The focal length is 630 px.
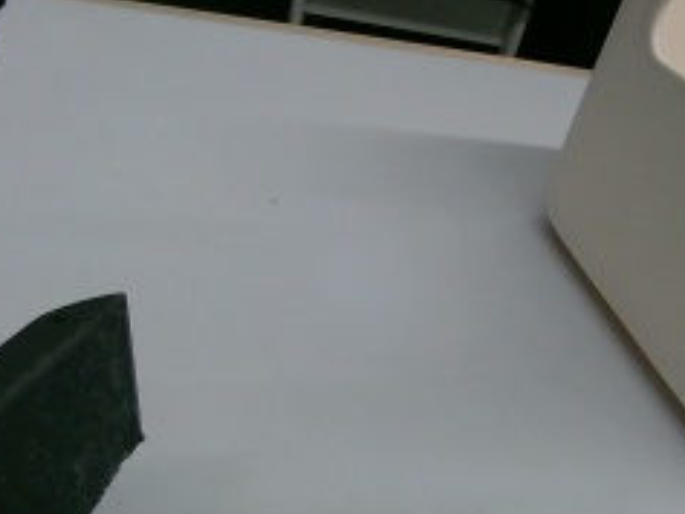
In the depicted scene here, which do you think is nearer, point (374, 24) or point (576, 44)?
point (374, 24)

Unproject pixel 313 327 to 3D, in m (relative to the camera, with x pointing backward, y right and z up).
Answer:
(-0.200, -0.009, -0.023)

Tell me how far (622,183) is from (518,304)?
0.057 meters

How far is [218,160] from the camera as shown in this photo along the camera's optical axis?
10.79 inches

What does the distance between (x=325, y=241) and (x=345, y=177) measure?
0.053 m

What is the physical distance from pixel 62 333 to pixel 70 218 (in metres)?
0.159

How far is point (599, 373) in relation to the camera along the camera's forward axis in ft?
0.680

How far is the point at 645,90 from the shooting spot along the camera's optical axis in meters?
0.208

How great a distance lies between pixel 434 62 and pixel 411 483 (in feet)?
1.152

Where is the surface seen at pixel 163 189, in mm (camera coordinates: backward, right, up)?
(-248, -69, 26)

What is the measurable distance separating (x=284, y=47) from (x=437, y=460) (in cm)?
31.7

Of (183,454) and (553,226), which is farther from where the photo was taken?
(553,226)

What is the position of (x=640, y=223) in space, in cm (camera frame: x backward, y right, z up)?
(-21.1, 10.2, 1.1)

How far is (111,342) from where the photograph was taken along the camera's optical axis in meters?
0.085

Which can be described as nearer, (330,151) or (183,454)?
(183,454)

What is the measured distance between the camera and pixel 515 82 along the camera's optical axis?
0.445 metres

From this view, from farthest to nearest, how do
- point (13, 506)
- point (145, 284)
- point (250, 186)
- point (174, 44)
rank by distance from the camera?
1. point (174, 44)
2. point (250, 186)
3. point (145, 284)
4. point (13, 506)

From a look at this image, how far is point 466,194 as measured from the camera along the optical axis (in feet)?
0.954

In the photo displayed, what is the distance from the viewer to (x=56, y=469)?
0.072 meters

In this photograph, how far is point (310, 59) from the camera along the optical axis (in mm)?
401

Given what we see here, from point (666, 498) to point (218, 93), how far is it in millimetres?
269

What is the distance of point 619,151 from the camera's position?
0.727ft

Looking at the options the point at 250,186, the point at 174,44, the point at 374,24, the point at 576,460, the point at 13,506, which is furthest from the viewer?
the point at 374,24
